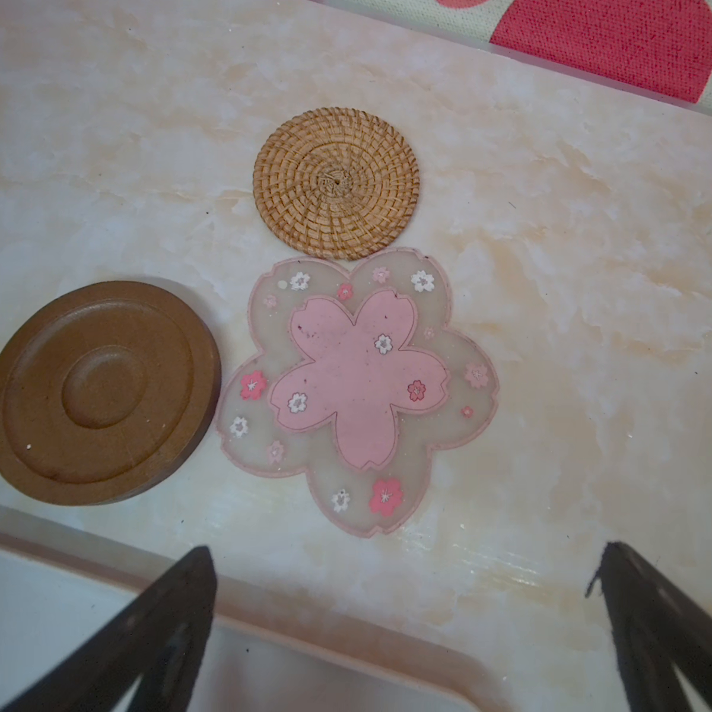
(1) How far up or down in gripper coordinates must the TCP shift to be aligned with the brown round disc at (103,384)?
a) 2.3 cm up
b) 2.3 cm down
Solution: b
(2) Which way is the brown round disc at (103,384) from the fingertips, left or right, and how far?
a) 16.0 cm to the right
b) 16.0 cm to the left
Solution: b
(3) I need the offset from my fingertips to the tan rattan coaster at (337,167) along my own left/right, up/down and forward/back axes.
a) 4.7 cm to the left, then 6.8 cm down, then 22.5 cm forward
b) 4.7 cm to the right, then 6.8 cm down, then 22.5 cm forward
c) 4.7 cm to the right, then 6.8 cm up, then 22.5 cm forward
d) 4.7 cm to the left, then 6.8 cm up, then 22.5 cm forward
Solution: d
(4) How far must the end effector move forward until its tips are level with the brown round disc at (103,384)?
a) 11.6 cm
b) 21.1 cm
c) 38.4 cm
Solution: a
